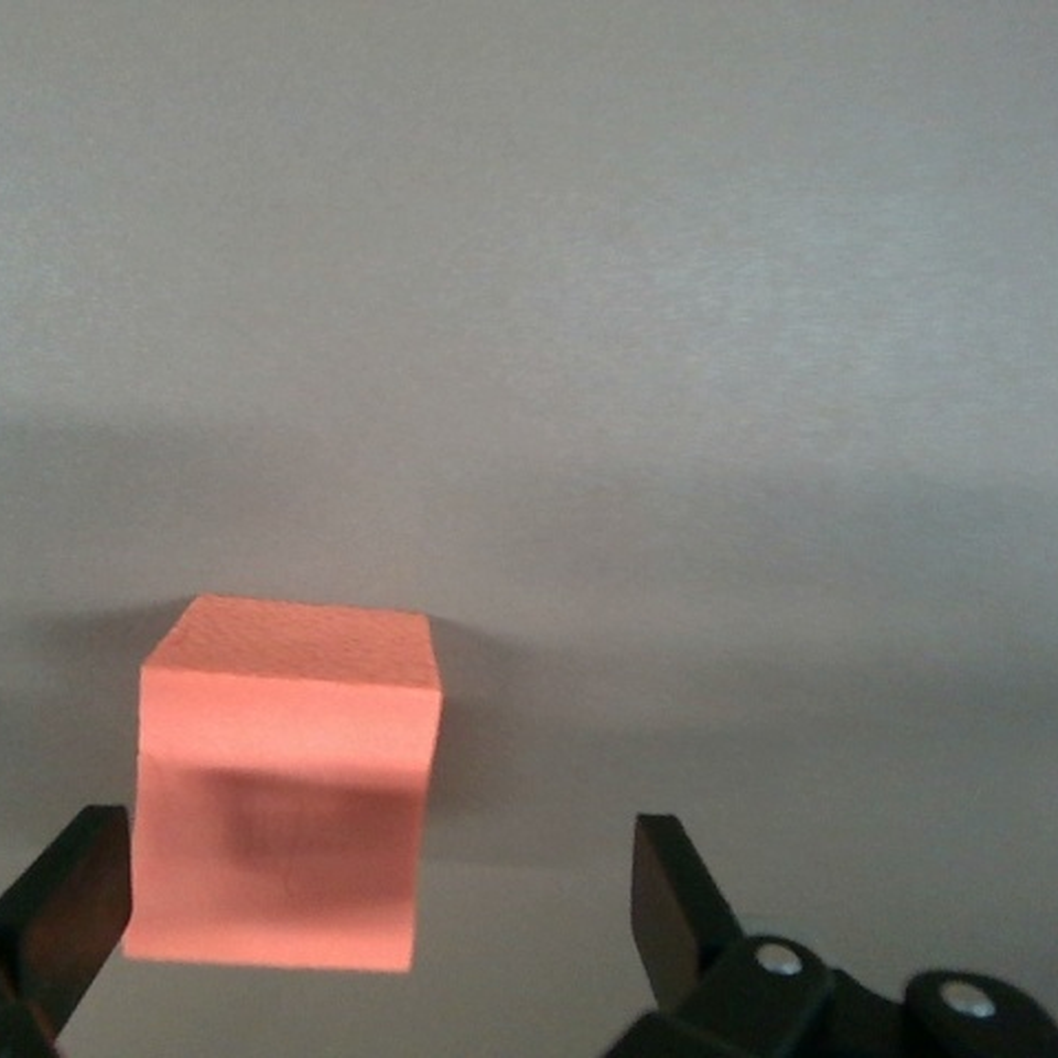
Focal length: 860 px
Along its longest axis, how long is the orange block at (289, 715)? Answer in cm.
about 8.0 cm

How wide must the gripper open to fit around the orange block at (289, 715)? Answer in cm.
about 5.5 cm

